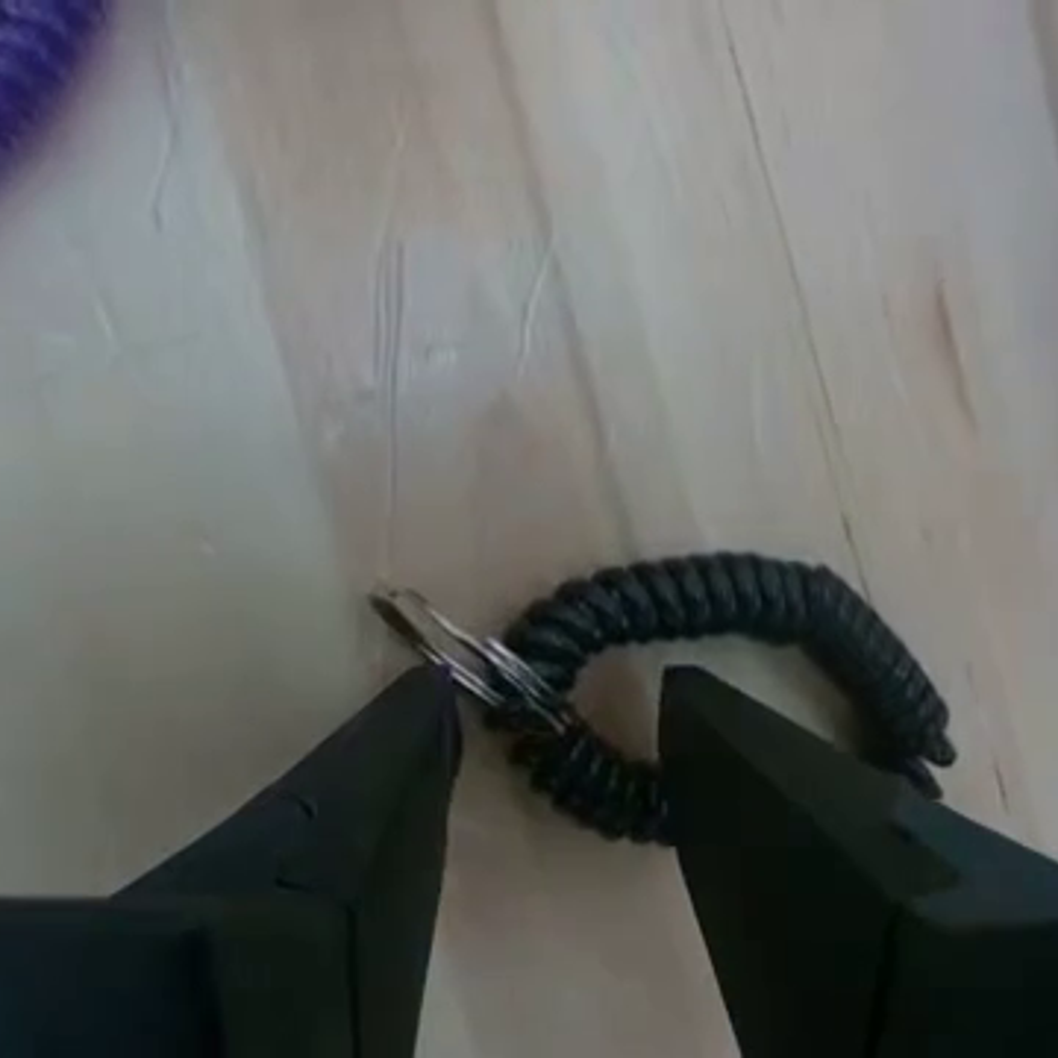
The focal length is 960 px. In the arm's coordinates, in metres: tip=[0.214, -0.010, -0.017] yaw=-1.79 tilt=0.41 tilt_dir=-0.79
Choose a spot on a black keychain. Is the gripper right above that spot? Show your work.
Black keychain: at (718, 598)
Spot straight below the gripper: (555, 698)
Gap right in the picture: about 0.019 m
Gap up in the picture: about 0.011 m
Picture right, in the arm's axes = (cos(yaw), sin(yaw)) = (cos(-1.79), sin(-1.79)) = (-0.217, -0.976)
Picture up, in the arm's axes = (-sin(yaw), cos(yaw)) = (0.976, -0.217)
Move = gap right * picture right + gap up * picture up = 0.019 * (-0.217, -0.976) + 0.011 * (0.976, -0.217) = (0.007, -0.021) m
New position = tip + move = (0.214, -0.010) + (0.007, -0.021) = (0.221, -0.031) m
Length of the move = sqrt(0.007^2 + (-0.021)^2) = 0.022 m
Lined up (within 0.02 m)? 0.022 >= 0.02, so no
